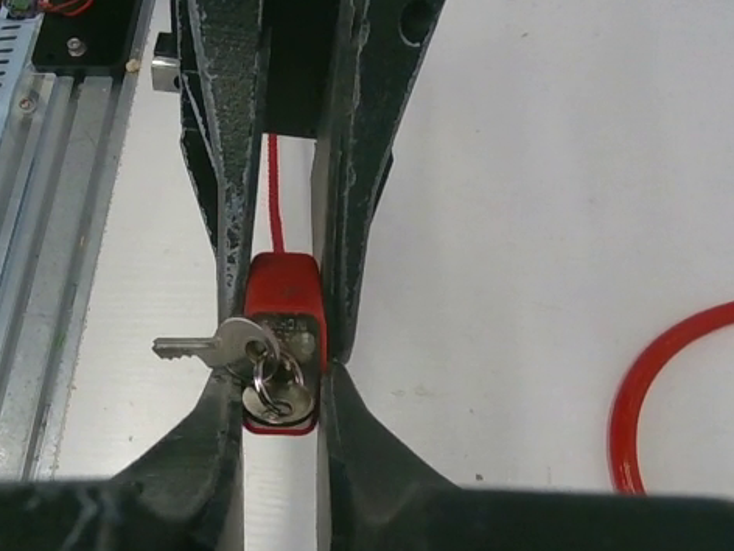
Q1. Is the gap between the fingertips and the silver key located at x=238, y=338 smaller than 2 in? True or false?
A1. True

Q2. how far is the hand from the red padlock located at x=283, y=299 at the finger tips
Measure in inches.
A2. 1.0 in

